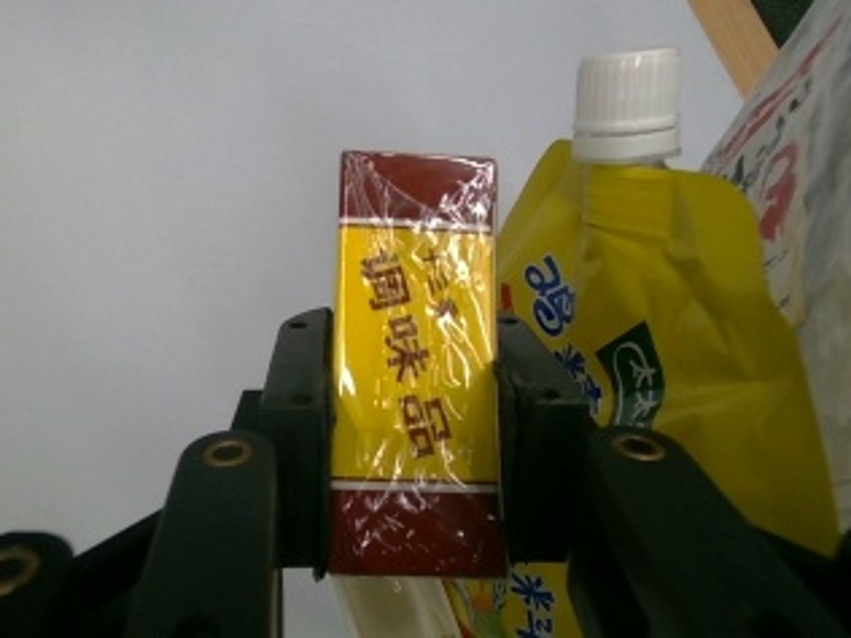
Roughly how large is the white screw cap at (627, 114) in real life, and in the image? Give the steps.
Physical size ~ 2.1 cm
Opposite edges: (627, 52), (627, 162)
Size in pixels = 162 - 52 = 110 px
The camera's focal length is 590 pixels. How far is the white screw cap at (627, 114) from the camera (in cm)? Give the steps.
Distance from the camera = focal length * physical size / size in pixels = 590 * 2.1 / 110 = 11.3 cm
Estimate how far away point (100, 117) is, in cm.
30.6
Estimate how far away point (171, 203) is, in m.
0.30
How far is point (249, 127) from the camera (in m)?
0.32
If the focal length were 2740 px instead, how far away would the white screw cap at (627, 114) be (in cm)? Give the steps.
Distance from the camera = focal length * physical size / size in pixels = 2740 * 2.1 / 110 = 52.3 cm
